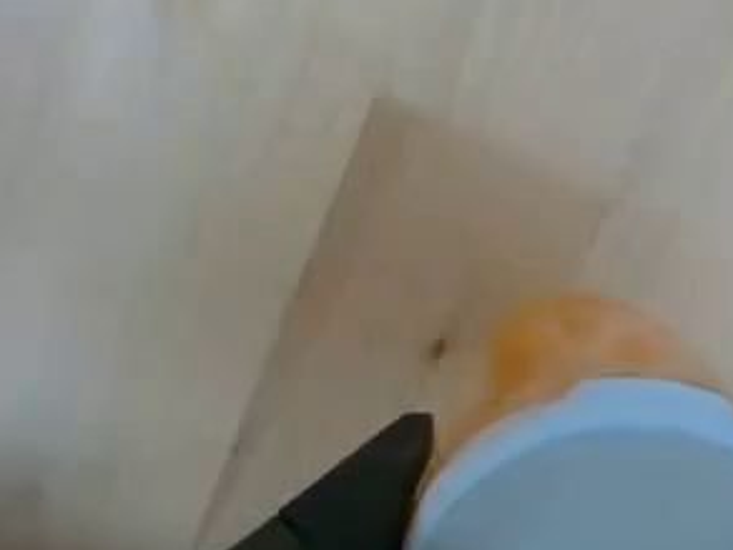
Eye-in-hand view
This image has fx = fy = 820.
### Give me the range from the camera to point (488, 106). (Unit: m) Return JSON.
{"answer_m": 0.147}

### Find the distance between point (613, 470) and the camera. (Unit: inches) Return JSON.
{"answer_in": 2.8}

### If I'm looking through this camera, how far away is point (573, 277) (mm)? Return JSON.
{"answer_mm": 156}

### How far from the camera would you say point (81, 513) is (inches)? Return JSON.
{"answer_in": 6.3}

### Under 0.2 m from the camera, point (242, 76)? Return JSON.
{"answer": true}

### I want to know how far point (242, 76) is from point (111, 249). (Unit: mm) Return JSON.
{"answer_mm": 37}

